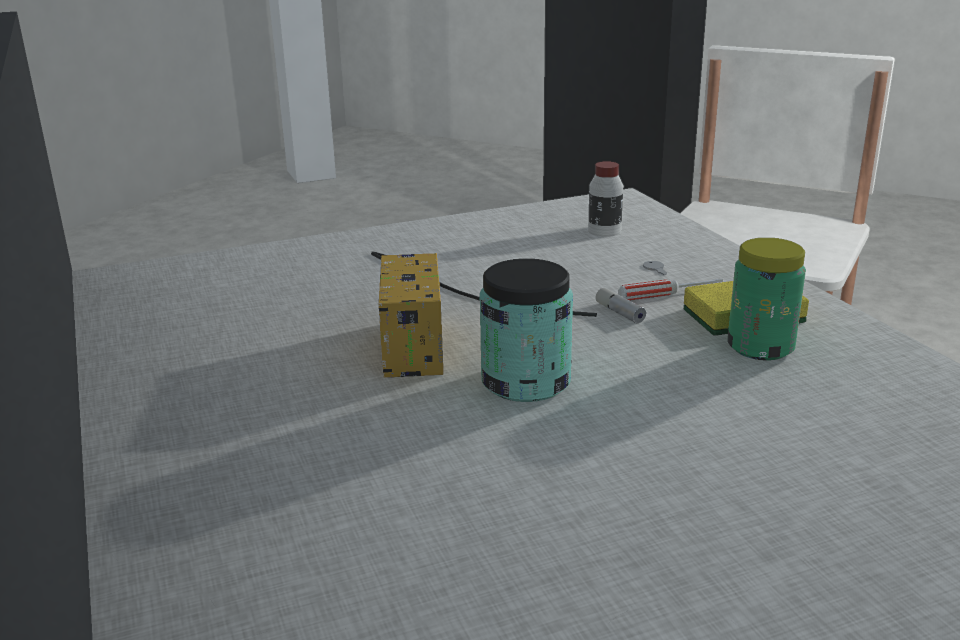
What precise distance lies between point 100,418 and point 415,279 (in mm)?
317

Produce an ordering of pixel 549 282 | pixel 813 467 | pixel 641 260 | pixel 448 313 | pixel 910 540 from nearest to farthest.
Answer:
pixel 910 540 < pixel 813 467 < pixel 549 282 < pixel 448 313 < pixel 641 260

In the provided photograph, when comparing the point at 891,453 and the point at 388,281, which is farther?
the point at 388,281

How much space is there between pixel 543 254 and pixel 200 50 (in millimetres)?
3420

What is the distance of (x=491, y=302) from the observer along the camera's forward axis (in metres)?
0.855

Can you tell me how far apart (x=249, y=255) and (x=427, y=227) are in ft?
0.797

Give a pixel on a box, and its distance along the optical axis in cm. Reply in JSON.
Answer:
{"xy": [410, 315], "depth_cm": 90.5}

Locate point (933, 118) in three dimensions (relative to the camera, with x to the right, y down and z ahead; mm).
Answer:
(1797, -799, 3819)

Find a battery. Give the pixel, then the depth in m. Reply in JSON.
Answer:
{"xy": [621, 305], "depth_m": 1.039}

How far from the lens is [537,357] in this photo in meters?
0.859

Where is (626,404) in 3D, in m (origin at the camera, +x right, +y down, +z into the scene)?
(0.133, 0.077, 0.877)

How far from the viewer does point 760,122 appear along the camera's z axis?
7.696ft

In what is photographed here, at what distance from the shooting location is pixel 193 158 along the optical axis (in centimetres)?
427.6

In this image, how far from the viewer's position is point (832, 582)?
656mm

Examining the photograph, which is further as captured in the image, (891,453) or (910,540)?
(891,453)

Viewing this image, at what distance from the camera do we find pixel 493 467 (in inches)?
31.06

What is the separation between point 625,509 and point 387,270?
36.8 cm

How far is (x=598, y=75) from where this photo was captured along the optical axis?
3.149 m

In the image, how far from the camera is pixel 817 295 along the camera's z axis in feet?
3.573
